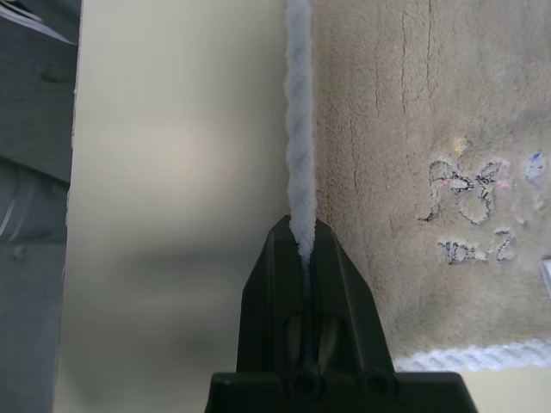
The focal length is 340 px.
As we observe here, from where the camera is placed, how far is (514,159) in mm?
151

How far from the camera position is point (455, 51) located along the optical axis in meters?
0.15

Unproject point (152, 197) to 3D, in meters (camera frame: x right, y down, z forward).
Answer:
(-0.051, -0.004, 0.147)

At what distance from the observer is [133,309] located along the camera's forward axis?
0.480 ft

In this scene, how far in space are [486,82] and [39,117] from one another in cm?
94.7

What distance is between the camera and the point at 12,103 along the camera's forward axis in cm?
80.3

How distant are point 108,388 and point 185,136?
0.378 ft

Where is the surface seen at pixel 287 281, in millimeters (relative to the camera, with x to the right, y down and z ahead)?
(4, 20, 90)

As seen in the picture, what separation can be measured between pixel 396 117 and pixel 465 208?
0.169ft

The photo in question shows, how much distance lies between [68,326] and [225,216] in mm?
82

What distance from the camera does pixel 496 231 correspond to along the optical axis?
0.15 m

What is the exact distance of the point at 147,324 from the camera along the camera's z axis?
0.15 metres

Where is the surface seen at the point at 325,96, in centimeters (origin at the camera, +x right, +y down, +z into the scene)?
(2.4, -4.8, 14.8)

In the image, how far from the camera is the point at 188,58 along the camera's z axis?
0.493ft

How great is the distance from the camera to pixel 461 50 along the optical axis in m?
0.15

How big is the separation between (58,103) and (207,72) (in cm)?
84.3

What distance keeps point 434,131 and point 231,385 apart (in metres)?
0.14

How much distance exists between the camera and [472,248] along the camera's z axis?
5.97 inches
